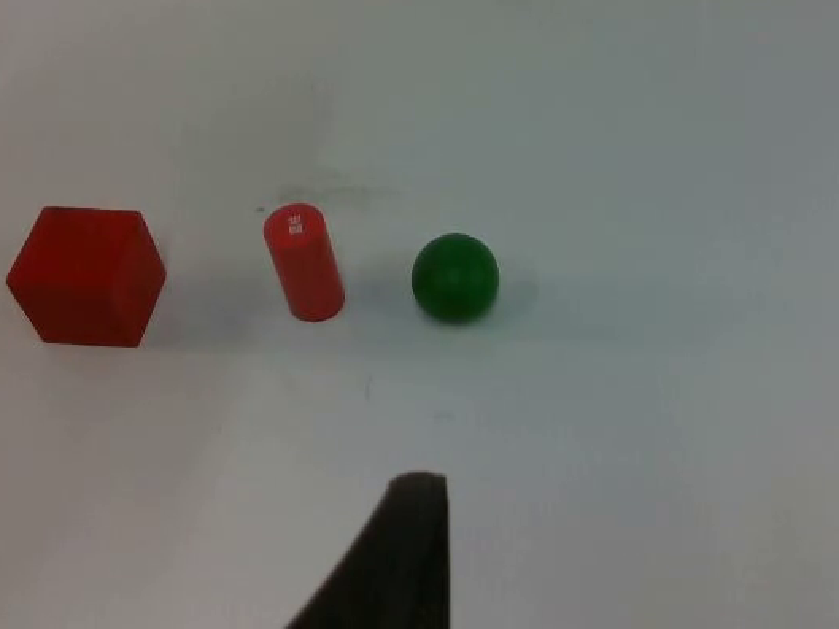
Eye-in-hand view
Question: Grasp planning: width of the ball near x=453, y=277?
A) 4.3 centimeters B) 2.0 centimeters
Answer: A) 4.3 centimeters

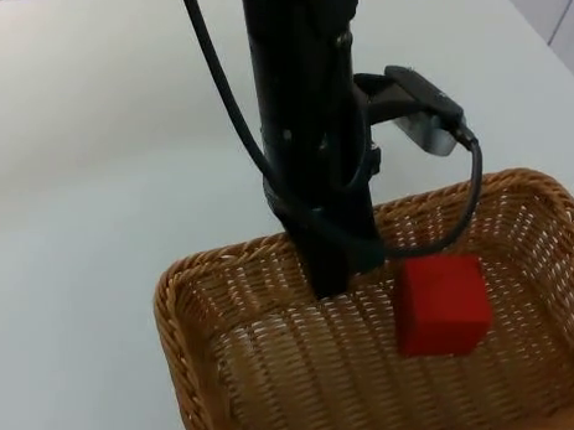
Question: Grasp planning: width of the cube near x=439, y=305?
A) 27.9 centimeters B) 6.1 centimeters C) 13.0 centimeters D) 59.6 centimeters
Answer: B) 6.1 centimeters

